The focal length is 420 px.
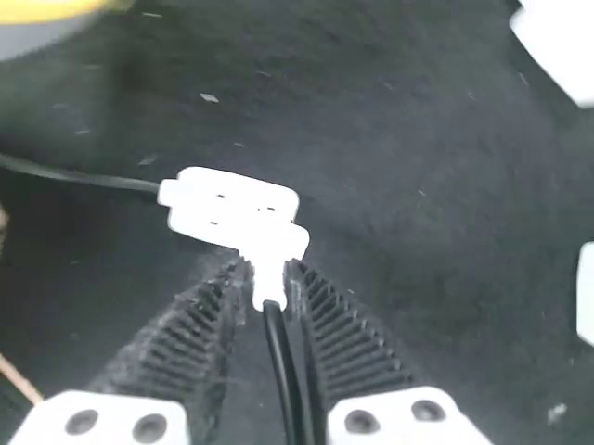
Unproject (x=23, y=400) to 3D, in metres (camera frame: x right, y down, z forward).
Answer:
(-0.134, 0.091, 0.210)

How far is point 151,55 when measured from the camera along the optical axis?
0.18 metres

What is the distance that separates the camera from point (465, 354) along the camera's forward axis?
0.21 m

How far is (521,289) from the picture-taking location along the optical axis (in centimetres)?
20.7

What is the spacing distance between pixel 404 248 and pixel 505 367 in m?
0.08

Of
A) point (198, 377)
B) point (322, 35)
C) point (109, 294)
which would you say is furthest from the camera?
point (109, 294)

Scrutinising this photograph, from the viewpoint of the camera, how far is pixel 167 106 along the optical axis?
18.5 cm

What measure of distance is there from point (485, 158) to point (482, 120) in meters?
0.02

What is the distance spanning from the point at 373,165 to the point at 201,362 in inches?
5.12

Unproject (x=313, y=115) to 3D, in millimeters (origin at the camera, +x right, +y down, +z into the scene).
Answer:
(9, -45, 187)

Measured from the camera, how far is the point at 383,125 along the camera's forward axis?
0.619 ft

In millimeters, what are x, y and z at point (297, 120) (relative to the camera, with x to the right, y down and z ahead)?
(2, -43, 187)

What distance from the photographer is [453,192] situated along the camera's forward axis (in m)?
0.20

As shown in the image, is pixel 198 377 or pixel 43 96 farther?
pixel 43 96

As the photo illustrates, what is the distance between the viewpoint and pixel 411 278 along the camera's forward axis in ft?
0.67

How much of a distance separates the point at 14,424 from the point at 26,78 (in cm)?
16.8

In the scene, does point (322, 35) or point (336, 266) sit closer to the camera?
point (322, 35)

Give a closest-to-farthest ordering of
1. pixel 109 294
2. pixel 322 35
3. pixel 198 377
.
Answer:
pixel 198 377
pixel 322 35
pixel 109 294

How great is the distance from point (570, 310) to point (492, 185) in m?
0.08

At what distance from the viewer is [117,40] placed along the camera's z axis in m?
0.18

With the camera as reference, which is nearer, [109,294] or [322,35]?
[322,35]

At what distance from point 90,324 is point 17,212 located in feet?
0.20

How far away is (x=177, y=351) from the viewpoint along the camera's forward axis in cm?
9.0
